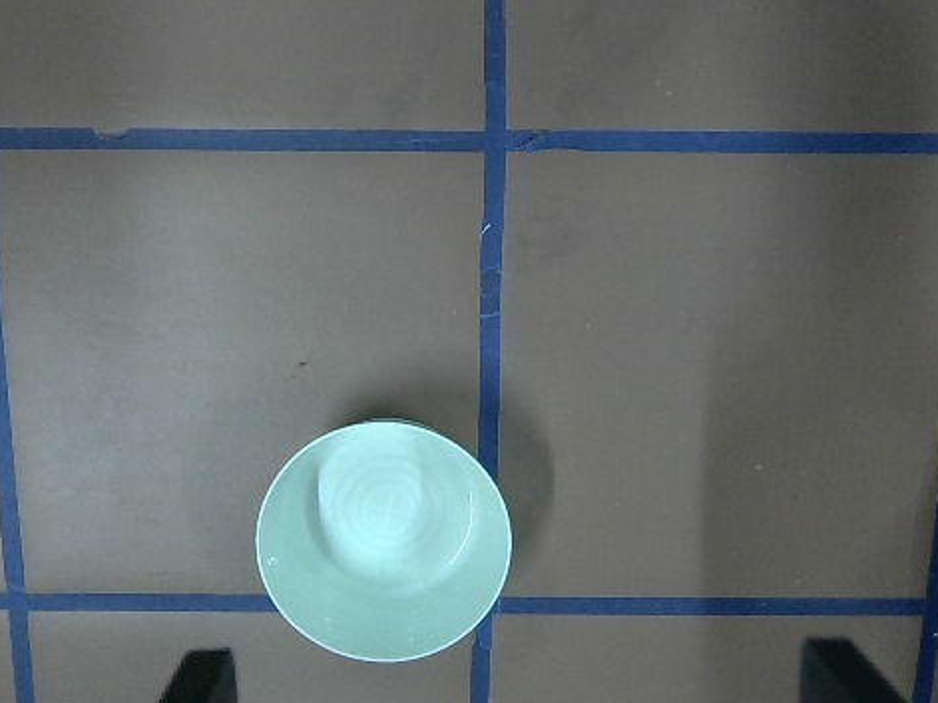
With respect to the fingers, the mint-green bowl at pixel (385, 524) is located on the left.
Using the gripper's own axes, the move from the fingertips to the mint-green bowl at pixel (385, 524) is 0.043 m left, 0.077 m down and 0.310 m forward.
